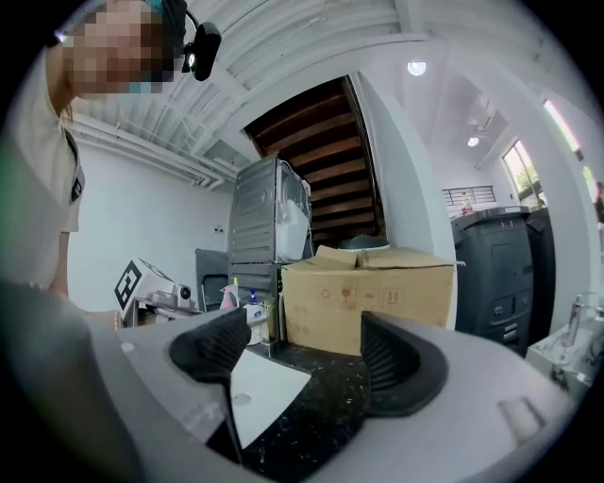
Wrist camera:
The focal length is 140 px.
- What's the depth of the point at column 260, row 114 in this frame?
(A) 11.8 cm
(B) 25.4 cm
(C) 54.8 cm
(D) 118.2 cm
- D
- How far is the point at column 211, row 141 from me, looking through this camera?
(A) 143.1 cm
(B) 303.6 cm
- A
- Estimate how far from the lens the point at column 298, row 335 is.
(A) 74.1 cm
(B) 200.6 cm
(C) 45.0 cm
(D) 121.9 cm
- C
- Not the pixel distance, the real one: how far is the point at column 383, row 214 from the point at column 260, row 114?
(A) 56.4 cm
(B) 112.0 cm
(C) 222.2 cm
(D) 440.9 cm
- C
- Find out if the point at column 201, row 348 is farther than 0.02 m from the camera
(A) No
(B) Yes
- B
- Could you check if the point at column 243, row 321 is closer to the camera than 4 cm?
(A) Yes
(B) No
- B
